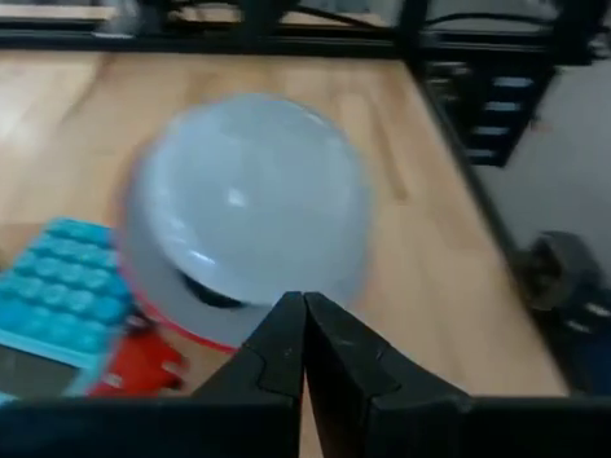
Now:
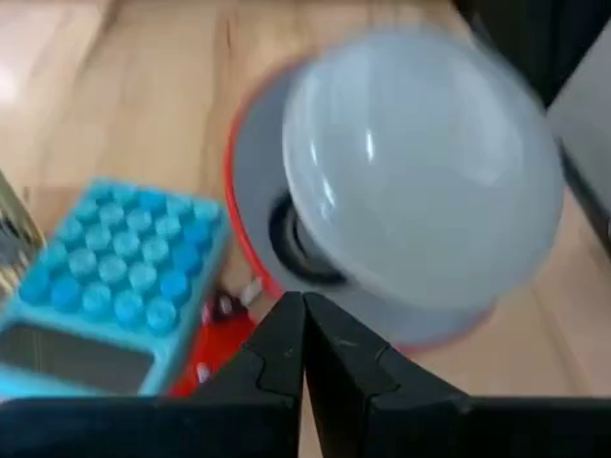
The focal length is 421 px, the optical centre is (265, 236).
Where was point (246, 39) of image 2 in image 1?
[214, 95]
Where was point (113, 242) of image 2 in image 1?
[59, 271]
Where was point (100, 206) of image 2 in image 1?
[54, 241]
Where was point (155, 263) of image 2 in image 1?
[94, 289]
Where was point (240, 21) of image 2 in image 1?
[210, 79]
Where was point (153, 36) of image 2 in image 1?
[131, 92]
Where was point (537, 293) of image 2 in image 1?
[443, 324]
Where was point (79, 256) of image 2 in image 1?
[28, 283]
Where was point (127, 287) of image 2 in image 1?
[65, 309]
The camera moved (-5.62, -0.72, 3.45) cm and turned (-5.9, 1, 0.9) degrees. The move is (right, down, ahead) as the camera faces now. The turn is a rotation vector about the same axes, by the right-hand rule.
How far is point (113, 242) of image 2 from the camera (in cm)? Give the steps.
Same point in image 1: (59, 271)
Lens distortion: small
With the camera's turn undone = (59, 271) rotated by (5.9, -1, -0.9) degrees = (51, 231)
Disparity in x = 51 - 113 = -62 px
Pixels from centre = 51 - 265 = -214 px
Depth = (focal length · move right - pixels from centre · move ahead) / disparity = (421 · (-5.62) - (-214) · 3.45) / (-62) = (-2366.02 - (-738.3)) / (-62) = -1627.72 / (-62) = 26.3 cm
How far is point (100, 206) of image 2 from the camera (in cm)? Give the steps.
Same point in image 1: (54, 241)
Lens distortion: small
With the camera's turn undone = (54, 241) rotated by (5.9, -1, -0.9) degrees = (44, 201)
Disparity in x = 44 - 100 = -56 px
Pixels from centre = 44 - 265 = -221 px
Depth = (focal length · move right - pixels from centre · move ahead) / disparity = (421 · (-5.62) - (-221) · 3.45) / (-56) = (-2366.02 - (-762.45)) / (-56) = -1603.57 / (-56) = 28.6 cm
